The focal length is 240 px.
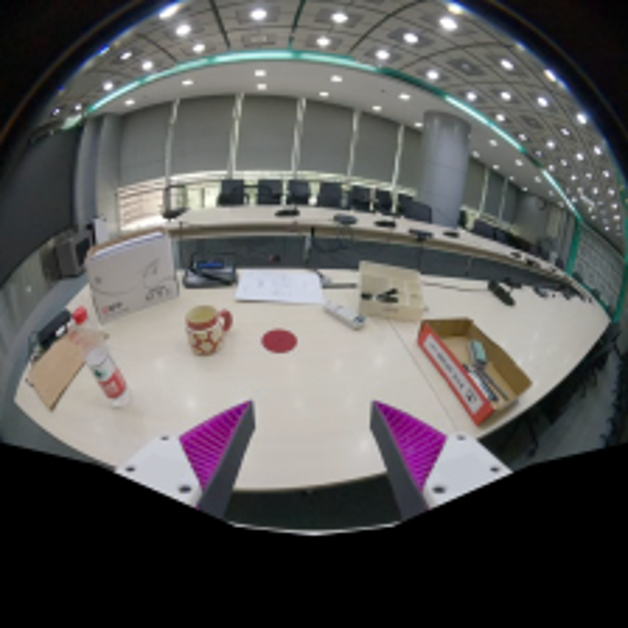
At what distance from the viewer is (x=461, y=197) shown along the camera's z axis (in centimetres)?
378.0

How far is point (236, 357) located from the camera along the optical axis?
21.64 inches

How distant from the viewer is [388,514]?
36.09 inches

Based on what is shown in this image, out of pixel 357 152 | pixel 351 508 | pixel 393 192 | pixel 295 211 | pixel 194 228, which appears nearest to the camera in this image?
pixel 351 508

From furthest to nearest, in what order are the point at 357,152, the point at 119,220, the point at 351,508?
the point at 357,152 > the point at 119,220 > the point at 351,508

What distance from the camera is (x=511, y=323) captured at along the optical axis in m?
0.840

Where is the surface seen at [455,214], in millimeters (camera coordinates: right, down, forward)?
(2748, -1927, 3949)

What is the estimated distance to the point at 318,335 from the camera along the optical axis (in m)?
0.659

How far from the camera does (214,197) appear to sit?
14.639ft

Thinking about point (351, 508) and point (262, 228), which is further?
point (262, 228)

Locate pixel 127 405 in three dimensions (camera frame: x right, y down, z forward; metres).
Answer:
(-0.396, 0.195, 0.369)

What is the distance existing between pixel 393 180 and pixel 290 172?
278.3 centimetres

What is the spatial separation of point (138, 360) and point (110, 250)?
1.143ft

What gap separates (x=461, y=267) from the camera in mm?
3584

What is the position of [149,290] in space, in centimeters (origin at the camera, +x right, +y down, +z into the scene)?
(-53.6, -7.3, 65.8)

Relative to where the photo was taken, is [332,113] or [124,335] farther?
[332,113]

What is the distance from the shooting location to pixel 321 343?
0.631 metres

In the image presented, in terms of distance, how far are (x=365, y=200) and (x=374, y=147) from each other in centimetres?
148.9

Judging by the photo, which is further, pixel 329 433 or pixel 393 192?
pixel 393 192

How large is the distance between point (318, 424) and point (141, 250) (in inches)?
26.89

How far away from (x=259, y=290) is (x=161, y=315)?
340mm

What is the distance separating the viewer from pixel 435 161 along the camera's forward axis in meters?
3.512

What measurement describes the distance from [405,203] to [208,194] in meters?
4.855
